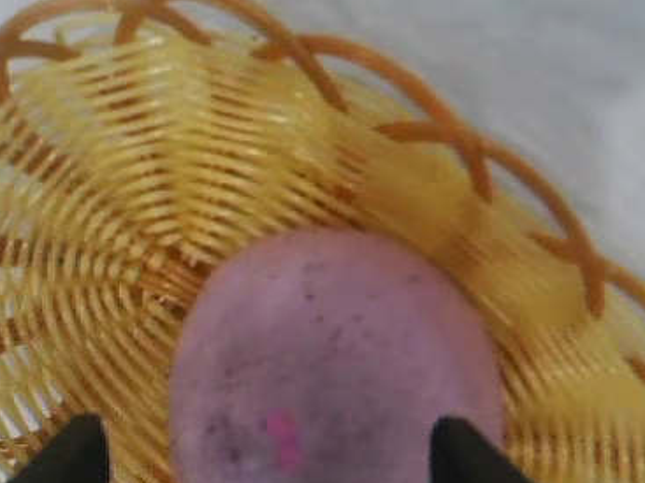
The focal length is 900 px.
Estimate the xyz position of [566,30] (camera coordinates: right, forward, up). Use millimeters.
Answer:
(53, 201, 46)

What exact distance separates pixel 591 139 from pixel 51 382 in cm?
12.8

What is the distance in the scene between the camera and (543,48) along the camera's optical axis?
0.202 m

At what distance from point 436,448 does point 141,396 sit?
0.301 feet

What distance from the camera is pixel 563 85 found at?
0.203m

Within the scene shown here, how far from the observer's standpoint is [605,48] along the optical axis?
200 mm

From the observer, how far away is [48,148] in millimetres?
173

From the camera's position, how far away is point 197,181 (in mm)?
179

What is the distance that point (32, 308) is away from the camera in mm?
184

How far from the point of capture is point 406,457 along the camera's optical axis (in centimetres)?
14.7

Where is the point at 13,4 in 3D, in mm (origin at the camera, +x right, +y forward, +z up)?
(-73, 212, 56)

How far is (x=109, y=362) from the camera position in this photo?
0.189m

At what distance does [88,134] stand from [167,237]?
2.7cm

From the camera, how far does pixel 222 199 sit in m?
0.178

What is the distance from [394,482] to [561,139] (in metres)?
0.094

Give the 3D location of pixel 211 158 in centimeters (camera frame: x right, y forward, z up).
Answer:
(-2.2, 17.5, 1.6)

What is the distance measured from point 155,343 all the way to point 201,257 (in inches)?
0.89

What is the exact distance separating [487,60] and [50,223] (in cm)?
10.2
